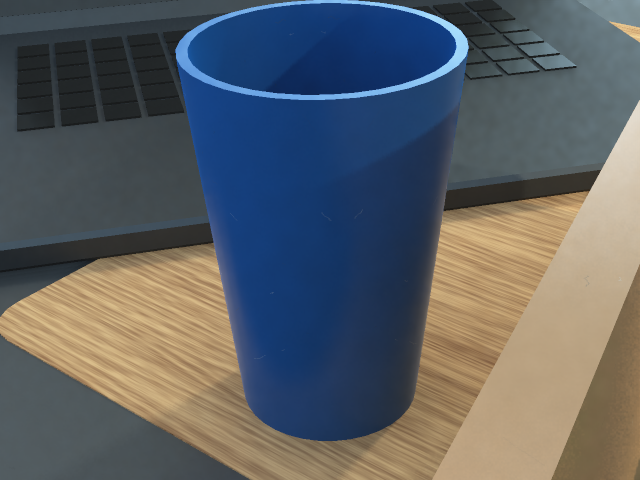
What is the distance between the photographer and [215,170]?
0.271m

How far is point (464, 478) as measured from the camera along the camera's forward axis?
119 mm

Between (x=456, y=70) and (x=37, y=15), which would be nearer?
(x=456, y=70)

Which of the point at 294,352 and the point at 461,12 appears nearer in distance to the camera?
the point at 294,352

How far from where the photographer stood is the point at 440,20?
0.291 metres

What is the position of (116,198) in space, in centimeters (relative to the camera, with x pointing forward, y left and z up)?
(41.5, 7.8, 1.6)

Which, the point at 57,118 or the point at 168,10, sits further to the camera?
the point at 168,10

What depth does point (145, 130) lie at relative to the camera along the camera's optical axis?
0.471m

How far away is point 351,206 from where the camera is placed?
0.860 feet

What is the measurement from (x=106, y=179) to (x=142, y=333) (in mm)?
95

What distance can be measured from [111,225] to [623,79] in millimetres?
256

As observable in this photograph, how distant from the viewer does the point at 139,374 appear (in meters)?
0.337

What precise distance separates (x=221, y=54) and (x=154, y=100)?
0.207 meters

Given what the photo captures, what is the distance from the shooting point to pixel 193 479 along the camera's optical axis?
0.971ft

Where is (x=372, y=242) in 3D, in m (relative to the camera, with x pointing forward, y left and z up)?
(0.270, -0.013, -0.001)

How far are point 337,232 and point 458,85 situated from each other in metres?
0.047

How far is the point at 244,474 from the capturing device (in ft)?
0.973

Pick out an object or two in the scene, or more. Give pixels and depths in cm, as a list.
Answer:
- cup [325, 198]: 26.0 cm
